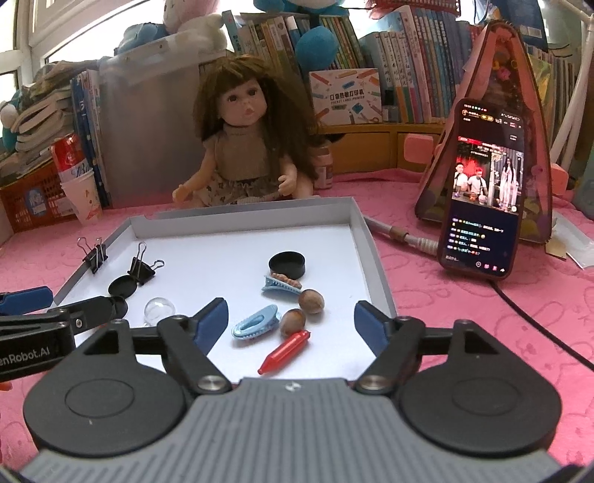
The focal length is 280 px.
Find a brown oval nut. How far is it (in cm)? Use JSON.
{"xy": [293, 321], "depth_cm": 18.9}
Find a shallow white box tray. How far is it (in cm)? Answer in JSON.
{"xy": [215, 252], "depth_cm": 29.7}
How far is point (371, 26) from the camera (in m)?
0.42
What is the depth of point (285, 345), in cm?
17.7
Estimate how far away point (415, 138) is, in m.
0.30
